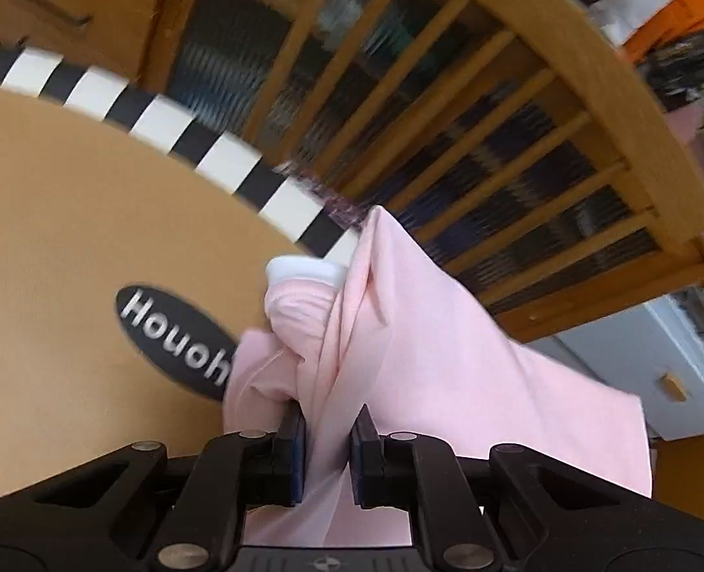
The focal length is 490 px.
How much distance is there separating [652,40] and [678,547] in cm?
71.9

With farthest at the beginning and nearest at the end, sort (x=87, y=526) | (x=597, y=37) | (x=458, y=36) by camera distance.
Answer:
(x=458, y=36)
(x=597, y=37)
(x=87, y=526)

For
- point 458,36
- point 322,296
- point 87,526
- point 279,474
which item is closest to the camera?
point 87,526

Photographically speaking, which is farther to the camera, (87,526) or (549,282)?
(549,282)

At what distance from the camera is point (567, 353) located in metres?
0.914

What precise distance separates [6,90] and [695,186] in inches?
22.77

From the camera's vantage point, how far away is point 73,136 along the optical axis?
23.3cm

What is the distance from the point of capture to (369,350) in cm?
14.4

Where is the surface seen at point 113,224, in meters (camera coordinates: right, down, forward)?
(-0.123, -0.033, 0.231)

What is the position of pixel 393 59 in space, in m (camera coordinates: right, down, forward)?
(0.043, -0.227, 0.451)

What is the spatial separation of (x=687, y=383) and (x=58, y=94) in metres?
1.075

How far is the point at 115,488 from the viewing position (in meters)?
0.072

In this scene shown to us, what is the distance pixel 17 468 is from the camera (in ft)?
0.558

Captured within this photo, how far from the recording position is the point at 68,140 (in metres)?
0.231

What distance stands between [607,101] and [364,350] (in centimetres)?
37.1

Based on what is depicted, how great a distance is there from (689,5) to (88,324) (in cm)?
77.8

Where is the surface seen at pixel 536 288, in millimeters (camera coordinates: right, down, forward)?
(312, 3, 786)

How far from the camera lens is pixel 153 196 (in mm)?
247

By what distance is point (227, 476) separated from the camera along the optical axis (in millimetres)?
82

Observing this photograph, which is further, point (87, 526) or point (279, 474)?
point (279, 474)

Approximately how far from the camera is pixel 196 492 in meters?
0.075

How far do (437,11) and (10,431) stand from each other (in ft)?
1.476
